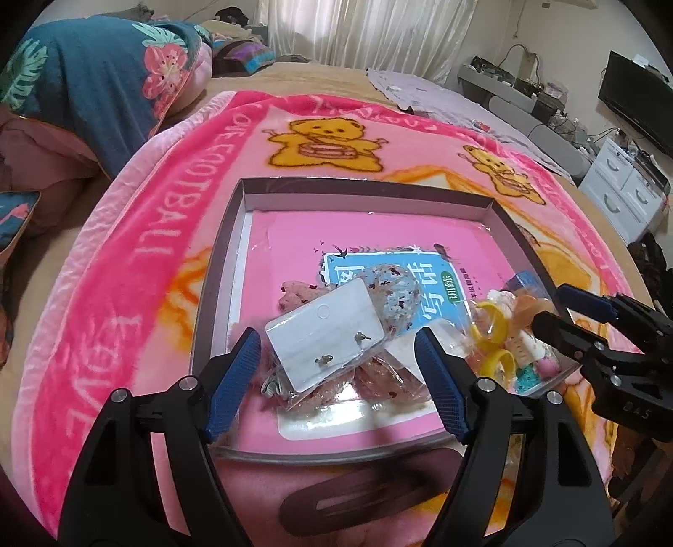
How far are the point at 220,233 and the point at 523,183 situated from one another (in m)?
0.594

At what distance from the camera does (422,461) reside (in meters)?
0.111

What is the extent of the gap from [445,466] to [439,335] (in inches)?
3.49

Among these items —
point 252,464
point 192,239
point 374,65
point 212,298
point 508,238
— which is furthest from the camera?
point 374,65

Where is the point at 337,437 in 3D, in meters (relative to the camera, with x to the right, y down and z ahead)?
(0.001, 0.101, 0.131)

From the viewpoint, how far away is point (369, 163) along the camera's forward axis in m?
0.346

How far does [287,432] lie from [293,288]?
3.68 inches

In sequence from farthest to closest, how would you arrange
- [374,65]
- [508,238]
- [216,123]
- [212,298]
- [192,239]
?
[374,65] > [216,123] > [508,238] > [192,239] > [212,298]

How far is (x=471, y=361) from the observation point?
0.501ft

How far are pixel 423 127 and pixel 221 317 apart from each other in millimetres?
559

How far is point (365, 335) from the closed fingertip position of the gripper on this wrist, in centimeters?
2.3

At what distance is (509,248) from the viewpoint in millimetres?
257

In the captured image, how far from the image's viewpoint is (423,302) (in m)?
0.203

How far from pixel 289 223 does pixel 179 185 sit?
0.520 feet

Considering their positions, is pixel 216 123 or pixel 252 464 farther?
pixel 216 123

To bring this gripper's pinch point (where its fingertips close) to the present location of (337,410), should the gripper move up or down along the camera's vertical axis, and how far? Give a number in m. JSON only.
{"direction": "down", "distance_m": 0.053}

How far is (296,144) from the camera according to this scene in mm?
358

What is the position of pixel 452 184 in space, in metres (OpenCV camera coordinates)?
(0.180, -0.129, 0.357)

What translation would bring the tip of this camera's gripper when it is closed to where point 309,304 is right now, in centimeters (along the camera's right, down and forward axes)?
(-1.4, -1.5, 1.1)

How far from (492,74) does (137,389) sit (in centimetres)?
319.7

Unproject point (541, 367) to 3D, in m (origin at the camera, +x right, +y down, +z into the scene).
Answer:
(0.193, 0.093, 0.172)

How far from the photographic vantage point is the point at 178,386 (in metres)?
0.067

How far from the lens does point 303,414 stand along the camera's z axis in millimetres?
139

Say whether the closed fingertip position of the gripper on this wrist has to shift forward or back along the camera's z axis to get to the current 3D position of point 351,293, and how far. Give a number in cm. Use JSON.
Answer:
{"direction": "forward", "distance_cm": 2.1}

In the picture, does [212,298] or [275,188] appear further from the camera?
[275,188]

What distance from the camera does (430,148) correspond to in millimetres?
435

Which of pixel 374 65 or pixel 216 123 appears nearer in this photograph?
pixel 216 123
